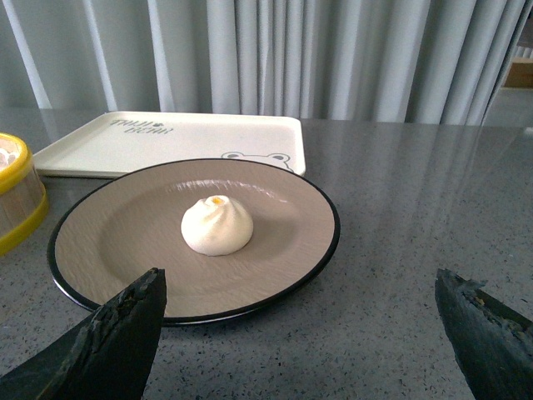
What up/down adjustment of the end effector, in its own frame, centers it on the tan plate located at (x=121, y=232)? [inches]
Down: 3.6 inches.
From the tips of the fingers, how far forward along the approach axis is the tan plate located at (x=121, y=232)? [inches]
About 6.0 inches.
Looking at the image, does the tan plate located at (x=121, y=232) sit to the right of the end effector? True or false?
False.
